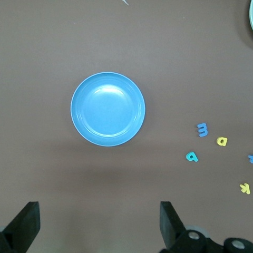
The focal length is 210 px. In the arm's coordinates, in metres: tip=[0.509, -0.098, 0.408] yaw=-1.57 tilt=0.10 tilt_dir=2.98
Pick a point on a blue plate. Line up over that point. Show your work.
Blue plate: pixel (108, 109)
Going straight down, the gripper lands at: (112, 123)
Error right in the image ≈ -0.010 m
Error up in the image ≈ 0.037 m
Image right, in the arm's axes = (cos(yaw), sin(yaw)) = (cos(-1.57), sin(-1.57)) = (0.001, -1.000)
Image up, in the arm's axes = (-sin(yaw), cos(yaw)) = (1.000, 0.001)
Move = error right · image right + error up · image up = -0.010 · (0.001, -1.000) + 0.037 · (1.000, 0.001) = (0.037, 0.010) m
Goal = tip + move = (0.509, -0.098) + (0.037, 0.010) = (0.546, -0.088) m
Length of the move = √(0.037² + 0.010²) = 0.038 m
Lined up before moving (within 0.02 m)? 0.038 ≥ 0.02, so no
